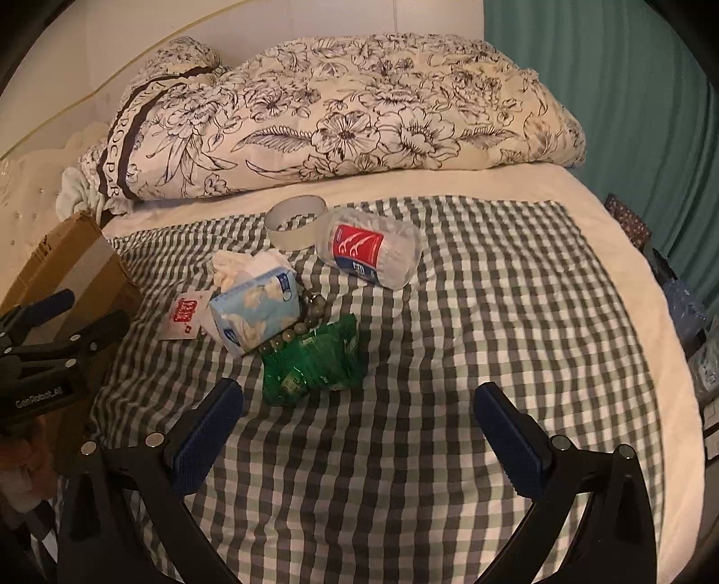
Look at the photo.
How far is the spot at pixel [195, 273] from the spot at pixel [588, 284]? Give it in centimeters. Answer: 46.2cm.
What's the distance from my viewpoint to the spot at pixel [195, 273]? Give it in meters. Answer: 0.309m.
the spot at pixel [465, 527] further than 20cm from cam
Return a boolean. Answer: False
